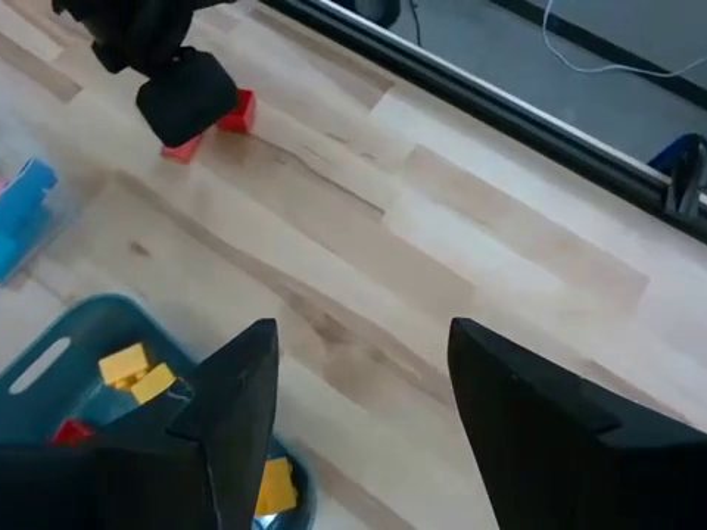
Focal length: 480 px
From the camera's view, which side of the blue block seen at (x=15, y=206), right or left, is nearer to the gripper?
Right.

Suppose the yellow block seen at (x=277, y=499) is dragged straight away from the blue block seen at (x=15, y=206). Which way does it move in the camera's view, right or left?
Right.

If a waterline drawn on the image rose steadily from its bottom edge, which of the yellow block seen at (x=277, y=499) or the blue block seen at (x=15, y=206) would it reach first?
The yellow block.

